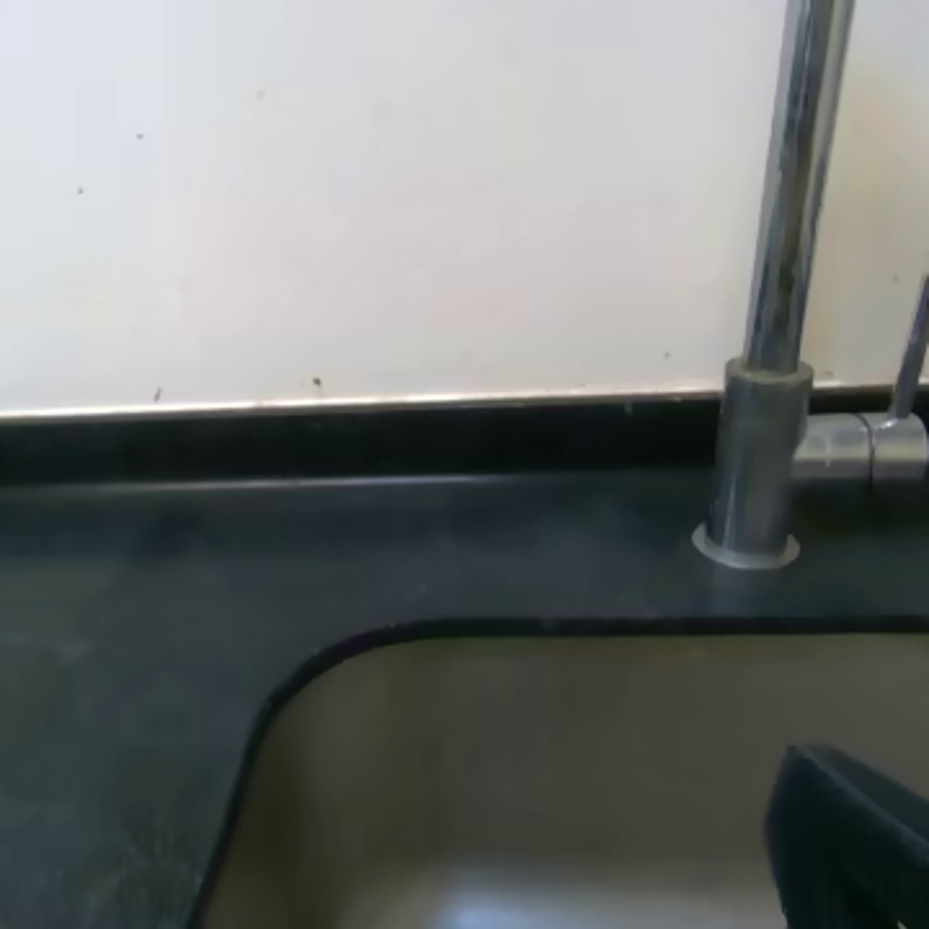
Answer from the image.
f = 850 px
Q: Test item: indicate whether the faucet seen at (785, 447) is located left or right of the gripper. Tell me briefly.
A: The faucet seen at (785, 447) lies to the gripper's right.
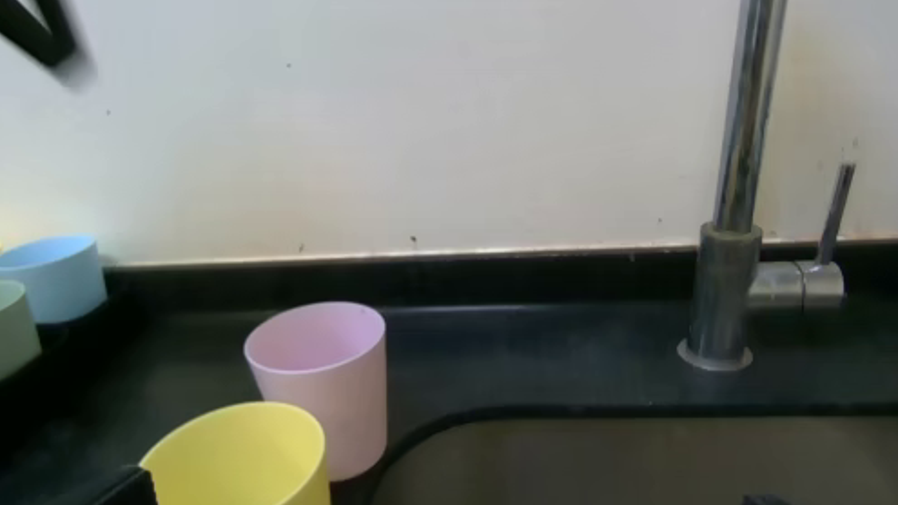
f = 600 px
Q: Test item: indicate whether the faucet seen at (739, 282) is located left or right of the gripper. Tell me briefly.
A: The faucet seen at (739, 282) lies to the gripper's right.
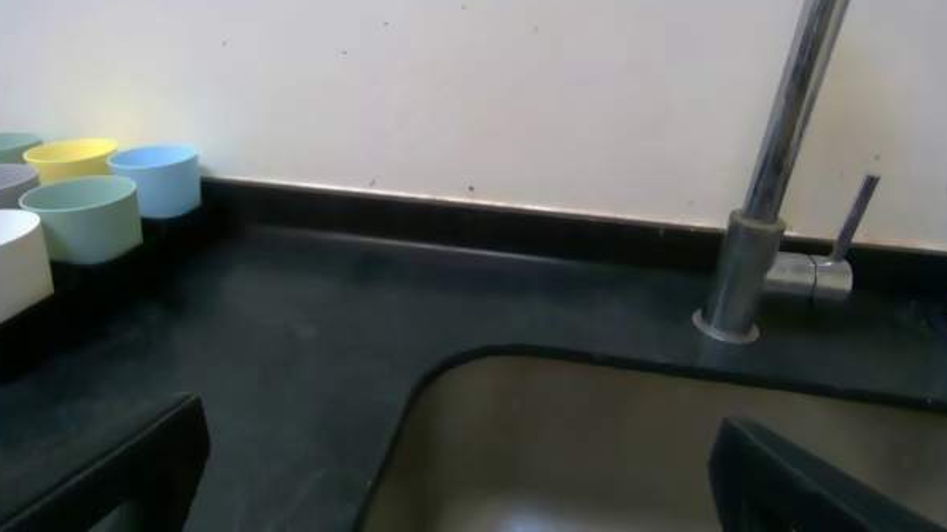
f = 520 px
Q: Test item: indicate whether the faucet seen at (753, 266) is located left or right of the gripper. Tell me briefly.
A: The faucet seen at (753, 266) lies to the gripper's right.
